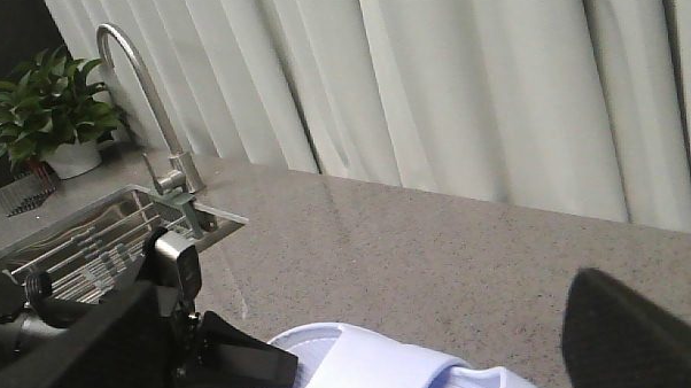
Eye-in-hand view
What left-right and up-down translation of the end effector aligns it with the slippers at 372,382, leaving depth alone? In millimetres, please. Just the number. Positive means left and up.
Answer:
-6, -158
Give the along-axis distance from the fingertip plane to the slippers at 372,382. In millimetres, please. Just the number.
Answer:
157
